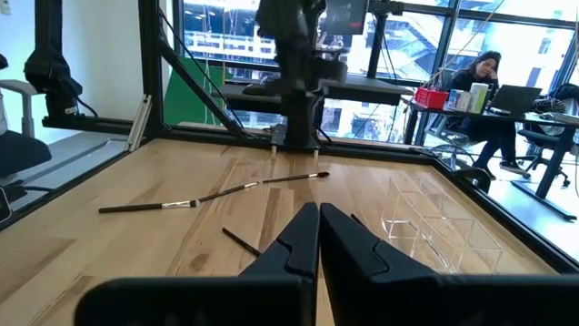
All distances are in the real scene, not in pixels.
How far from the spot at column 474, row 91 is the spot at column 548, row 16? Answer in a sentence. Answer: The 3D distance between the spot at column 548, row 16 and the spot at column 474, row 91 comes to 199.4 centimetres.
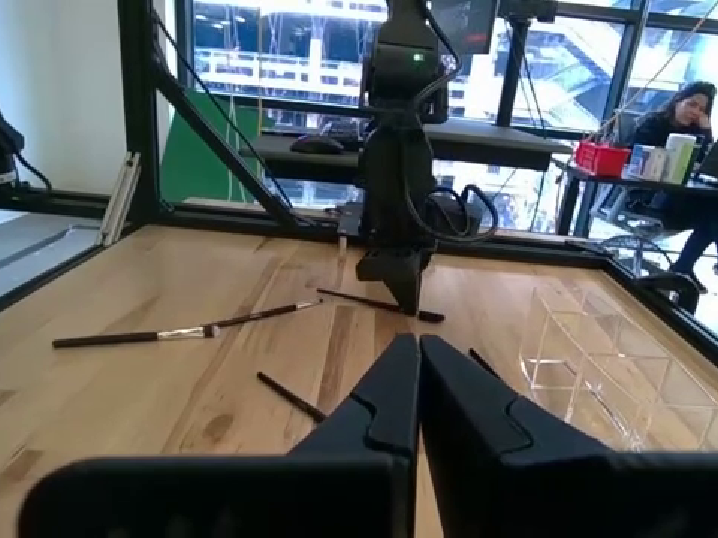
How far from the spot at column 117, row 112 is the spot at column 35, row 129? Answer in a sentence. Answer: The 3D distance between the spot at column 35, row 129 and the spot at column 117, row 112 comes to 52.7 centimetres.
